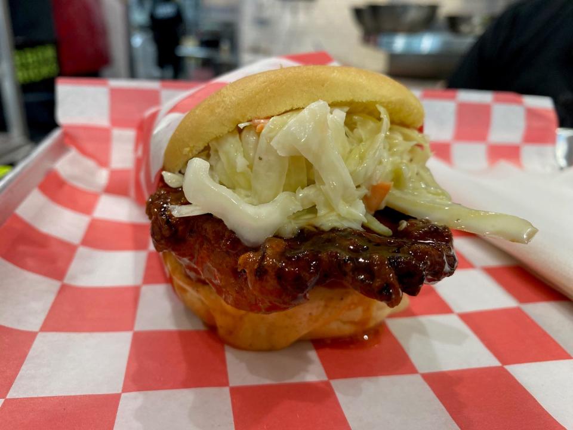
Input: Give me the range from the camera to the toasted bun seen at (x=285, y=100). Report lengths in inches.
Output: Around 8.6 inches
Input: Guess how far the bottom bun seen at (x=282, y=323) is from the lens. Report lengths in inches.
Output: Around 9.0 inches
